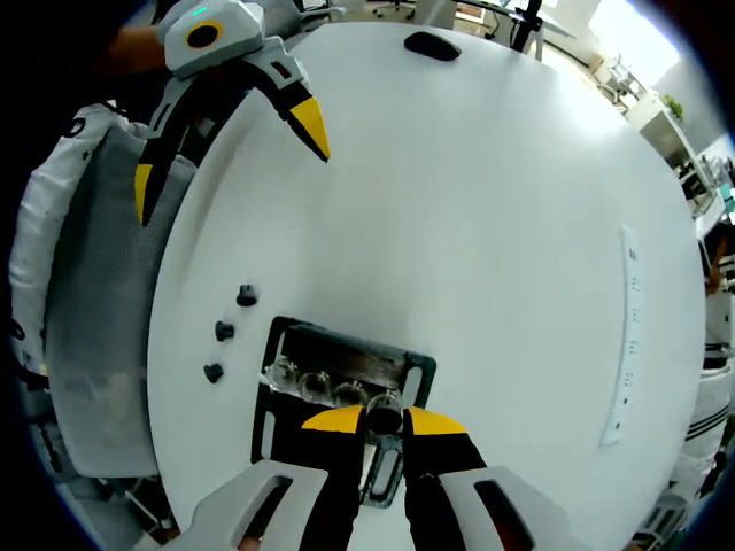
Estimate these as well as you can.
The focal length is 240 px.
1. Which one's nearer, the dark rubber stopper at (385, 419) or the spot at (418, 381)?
It's the dark rubber stopper at (385, 419).
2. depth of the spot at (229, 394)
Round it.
Estimated at 18 centimetres.
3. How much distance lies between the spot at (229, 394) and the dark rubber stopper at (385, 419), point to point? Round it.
About 16 centimetres apart.
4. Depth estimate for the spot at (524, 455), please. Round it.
17 centimetres, roughly.
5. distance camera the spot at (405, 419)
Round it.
Roughly 10 centimetres from the viewpoint.
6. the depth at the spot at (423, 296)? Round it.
That's 19 centimetres.
